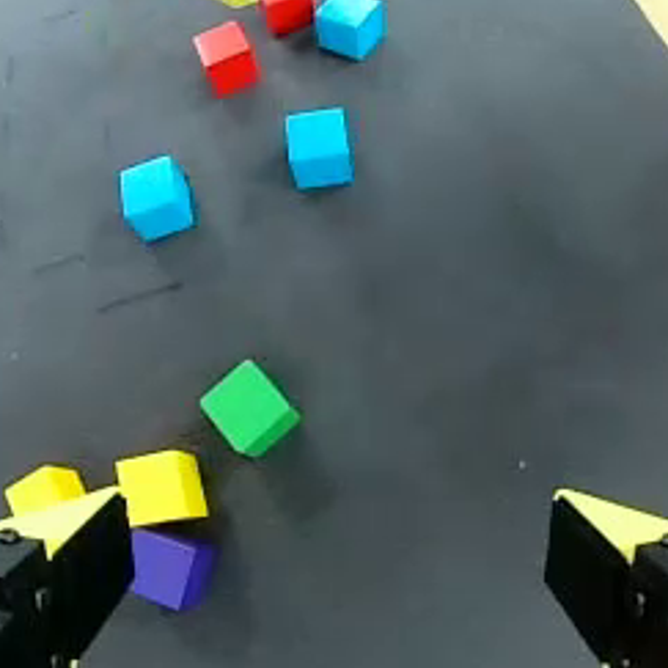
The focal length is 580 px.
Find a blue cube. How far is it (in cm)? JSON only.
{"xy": [350, 20], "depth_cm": 31.9}
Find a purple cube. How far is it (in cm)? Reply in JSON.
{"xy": [174, 564], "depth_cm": 22.3}
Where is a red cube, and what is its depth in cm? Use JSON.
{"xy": [229, 61], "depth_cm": 32.3}
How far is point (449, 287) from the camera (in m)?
0.287
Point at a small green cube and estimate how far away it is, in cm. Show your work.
Pixel: (251, 413)
Endpoints: (223, 380), (275, 441)
Apparent size = sqrt((275 - 223)**2 + (441 - 380)**2) = 80 px
Physical size ~ 3.5 cm
Distance = focal length * physical size / apparent size = 580 * 3.5 / 80 = 25.4 cm
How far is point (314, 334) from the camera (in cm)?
28.5
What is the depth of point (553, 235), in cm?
29.1
